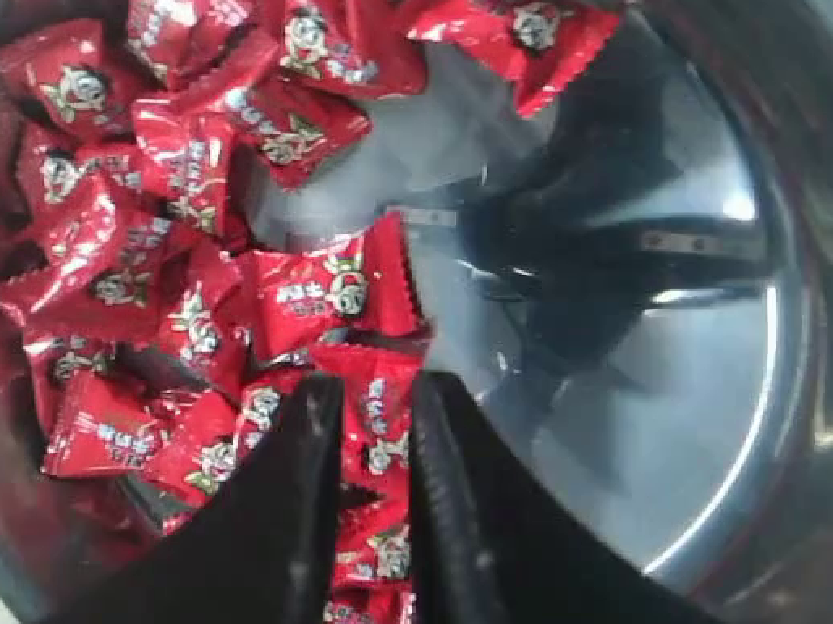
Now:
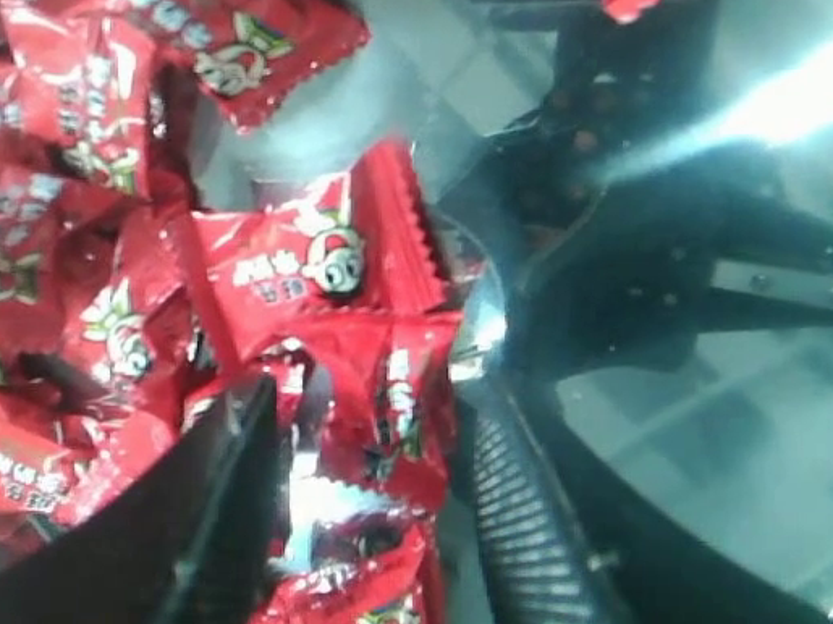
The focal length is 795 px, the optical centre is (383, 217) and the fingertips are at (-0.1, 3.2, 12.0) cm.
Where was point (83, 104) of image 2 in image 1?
[185, 171]
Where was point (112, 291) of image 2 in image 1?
[192, 297]
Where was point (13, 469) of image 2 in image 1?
[115, 436]
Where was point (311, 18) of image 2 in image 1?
[334, 116]
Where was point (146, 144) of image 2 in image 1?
[225, 198]
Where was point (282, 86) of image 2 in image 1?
[314, 159]
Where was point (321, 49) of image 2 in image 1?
[340, 135]
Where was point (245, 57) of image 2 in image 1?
[294, 140]
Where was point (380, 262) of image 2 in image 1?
[378, 298]
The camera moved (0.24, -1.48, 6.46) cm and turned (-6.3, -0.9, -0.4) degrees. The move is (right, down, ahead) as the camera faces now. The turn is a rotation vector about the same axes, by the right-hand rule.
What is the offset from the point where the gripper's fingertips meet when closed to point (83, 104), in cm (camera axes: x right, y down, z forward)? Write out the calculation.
Same point in image 1: (185, 171)
Lens distortion: small
Corrected for the turn = (185, 171) rotated by (6.3, 0.9, 0.4) degrees = (196, 81)
Parallax in x = 196 - 83 = 113 px
Pixels from centre = 196 - 383 = -187 px
Depth = (focal length × move right - pixels from centre × move ahead) / parallax = (795 × 0.24 - (-187) × 6.46) / 113 = (190.8 - (-1208.02)) / 113 = 1398.82 / 113 = 12.4 cm
Right of the camera = (x - centre x) × depth / focal length = (83 - 383) × 12.4 / 795 = -4.7 cm
Down from the camera = (y - centre y) × depth / focal length = (104 - 217) × 12.4 / 795 = -1.8 cm
From the fingertips = (right, down, depth) - fingertips = (-4.7, -1.8, 12.4) - (-0.1, 3.2, 12.0) = (-4.6, -5.0, 0.4) cm
Between the fingers? no
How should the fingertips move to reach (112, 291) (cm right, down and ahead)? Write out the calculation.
Same point in image 1: (192, 297)
Lens distortion: small
Corrected for the turn = (192, 297) rotated by (6.3, 0.9, 0.4) degrees = (206, 208)
Parallax in x = 206 - 112 = 94 px
Pixels from centre = 206 - 383 = -177 px
Depth = (focal length × move right - pixels from centre × move ahead) / parallax = (795 × 0.24 - (-177) × 6.46) / 94 = (190.8 - (-1143.42)) / 94 = 1334.22 / 94 = 14.2 cm
Right of the camera = (x - centre x) × depth / focal length = (112 - 383) × 14.2 / 795 = -4.8 cm
Down from the camera = (y - centre y) × depth / focal length = (291 - 217) × 14.2 / 795 = 1.3 cm
From the fingertips = (right, down, depth) - fingertips = (-4.8, 1.3, 14.2) - (-0.1, 3.2, 12.0) = (-4.7, -1.9, 2.2) cm
Between the fingers? no
